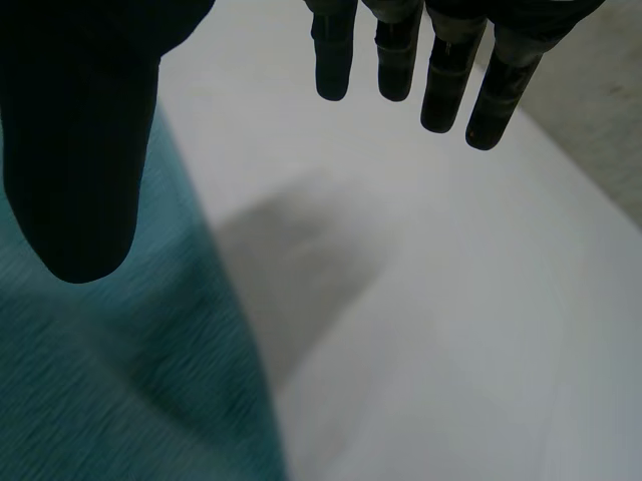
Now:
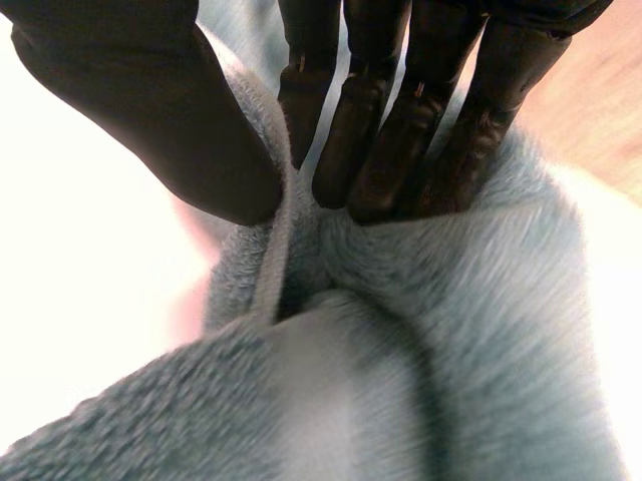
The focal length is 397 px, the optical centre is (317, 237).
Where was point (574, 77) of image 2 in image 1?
out of view
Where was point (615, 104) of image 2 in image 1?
out of view
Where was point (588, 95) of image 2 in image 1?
out of view
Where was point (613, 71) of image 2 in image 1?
out of view
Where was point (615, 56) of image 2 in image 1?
out of view
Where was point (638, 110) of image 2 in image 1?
out of view
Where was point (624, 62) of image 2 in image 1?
out of view
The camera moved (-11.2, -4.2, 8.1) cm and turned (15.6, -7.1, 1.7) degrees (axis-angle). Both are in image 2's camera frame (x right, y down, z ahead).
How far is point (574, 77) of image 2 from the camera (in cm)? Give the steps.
Match in image 1: out of view, so can't triangulate
Estimated depth ≈ 60.8 cm
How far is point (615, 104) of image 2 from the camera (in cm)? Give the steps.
Match in image 1: out of view, so can't triangulate
Estimated depth ≈ 58.5 cm
